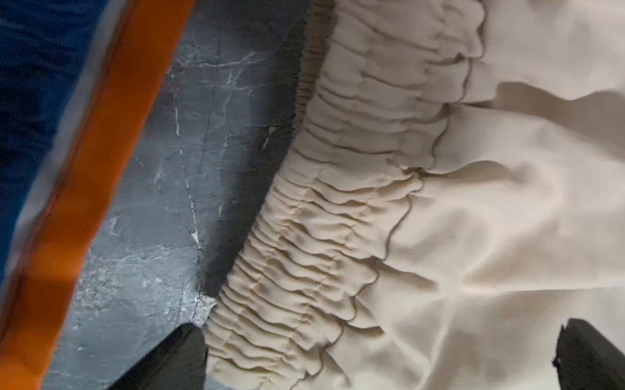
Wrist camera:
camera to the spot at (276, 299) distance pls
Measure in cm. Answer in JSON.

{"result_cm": 13.5}

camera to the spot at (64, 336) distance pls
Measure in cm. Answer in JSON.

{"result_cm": 16.3}

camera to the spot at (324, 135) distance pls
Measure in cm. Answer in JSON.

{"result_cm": 11.1}

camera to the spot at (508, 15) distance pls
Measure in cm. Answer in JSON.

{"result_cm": 10.5}

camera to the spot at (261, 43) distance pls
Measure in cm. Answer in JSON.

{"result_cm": 13.6}

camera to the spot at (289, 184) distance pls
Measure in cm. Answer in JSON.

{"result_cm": 11.7}

